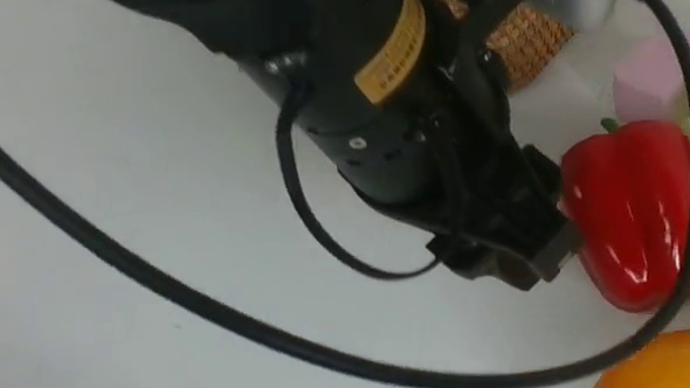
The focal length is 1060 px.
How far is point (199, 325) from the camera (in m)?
0.594
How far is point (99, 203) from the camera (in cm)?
66.8
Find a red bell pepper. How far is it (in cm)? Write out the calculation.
Location: (623, 168)
Opposite edges: (623, 308), (627, 124)
Span in the image = √((627 − 623)² + (308 − 124)²) = 184 px
Real span ≈ 8.9 cm
Depth = focal length × real span ÷ span in the image = 1060 × 8.9 ÷ 184 = 51.3 cm
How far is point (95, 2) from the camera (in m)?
0.785
